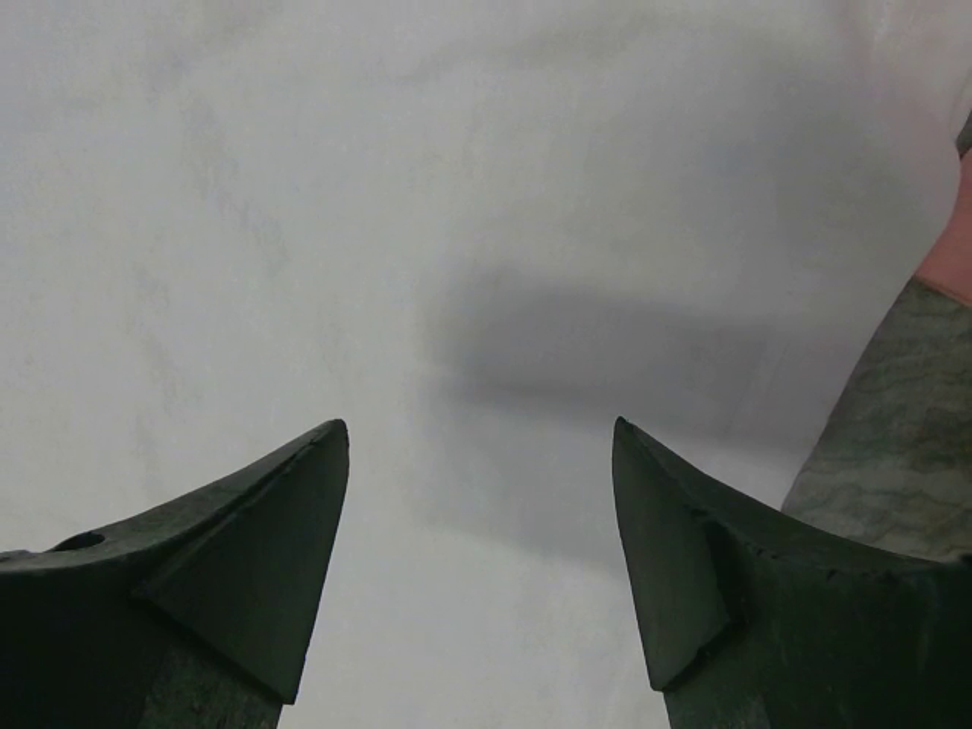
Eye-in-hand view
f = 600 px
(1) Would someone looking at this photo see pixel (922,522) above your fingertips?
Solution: No.
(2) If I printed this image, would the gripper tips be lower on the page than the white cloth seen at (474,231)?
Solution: Yes.
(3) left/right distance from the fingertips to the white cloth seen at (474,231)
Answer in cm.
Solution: Estimate: 0.2 cm left.
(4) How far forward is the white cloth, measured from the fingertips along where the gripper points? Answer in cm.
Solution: About 5.4 cm.
